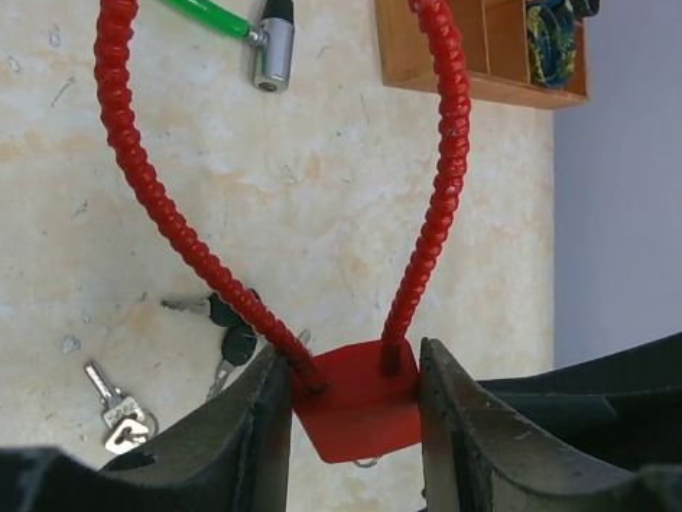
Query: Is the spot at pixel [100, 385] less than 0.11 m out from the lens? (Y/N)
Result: N
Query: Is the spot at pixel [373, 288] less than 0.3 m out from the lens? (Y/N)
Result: N
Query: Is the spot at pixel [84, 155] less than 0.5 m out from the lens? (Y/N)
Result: Y
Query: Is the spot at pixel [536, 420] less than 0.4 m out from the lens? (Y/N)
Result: Y
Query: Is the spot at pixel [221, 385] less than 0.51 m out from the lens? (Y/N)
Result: Y
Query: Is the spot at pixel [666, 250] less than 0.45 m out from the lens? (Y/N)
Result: N
